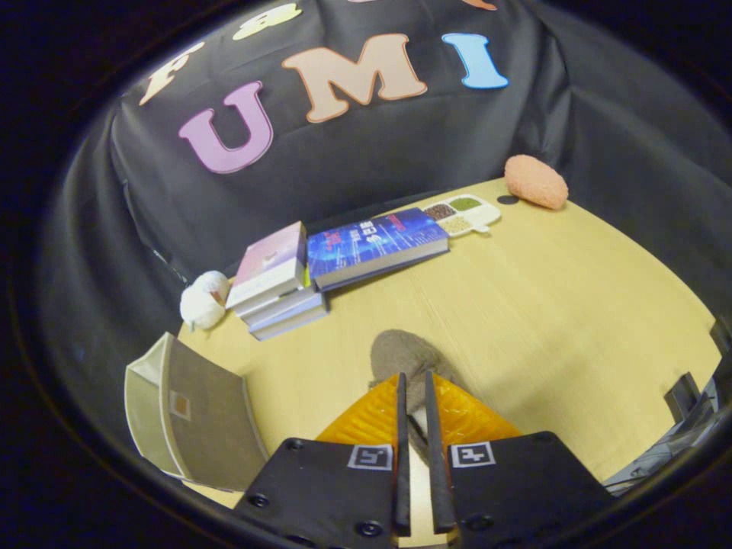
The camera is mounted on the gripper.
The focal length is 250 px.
The distance from the wooden table at column 546, row 305 to the grey shoe at column 397, row 352 is 24.3 centimetres.
From the viewpoint of this photo, the blue book at column 374, row 244 is 48.3 centimetres away.
The straight-line distance between the spot at pixel column 485, row 309 and the blue book at column 374, row 244 is 25.0 centimetres.
